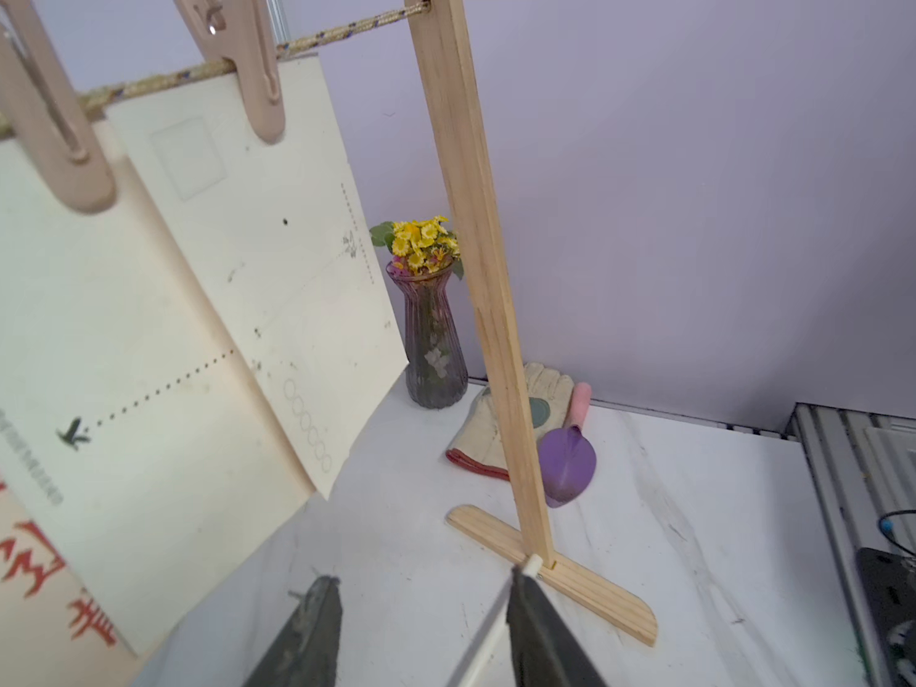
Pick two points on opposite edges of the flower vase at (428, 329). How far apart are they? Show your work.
True size ≈ 20.3 cm
Opposite edges: (420, 275), (440, 407)
Size in the image = √((440 - 420)² + (407 - 275)²) = 134 px
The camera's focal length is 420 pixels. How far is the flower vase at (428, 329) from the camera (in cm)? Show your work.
Depth = focal length × true size / size in the image = 420 × 20.3 / 134 = 63.6 cm
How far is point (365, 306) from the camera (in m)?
0.20
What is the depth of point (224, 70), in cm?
13.0
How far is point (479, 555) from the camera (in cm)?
45.6
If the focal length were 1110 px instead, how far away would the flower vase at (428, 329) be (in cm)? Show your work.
Depth = focal length × true size / size in the image = 1110 × 20.3 / 134 = 168.2 cm
